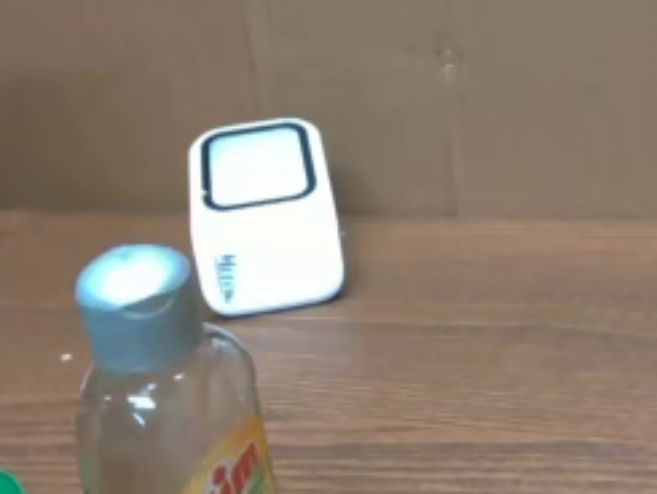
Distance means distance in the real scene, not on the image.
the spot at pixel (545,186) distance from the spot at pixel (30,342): 365 mm
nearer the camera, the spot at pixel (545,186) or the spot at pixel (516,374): the spot at pixel (516,374)
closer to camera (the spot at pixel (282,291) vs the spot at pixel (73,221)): the spot at pixel (282,291)
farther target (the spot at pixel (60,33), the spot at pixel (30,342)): the spot at pixel (60,33)
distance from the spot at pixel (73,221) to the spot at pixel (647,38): 481 mm
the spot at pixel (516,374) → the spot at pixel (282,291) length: 163 mm
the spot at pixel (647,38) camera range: 554 mm
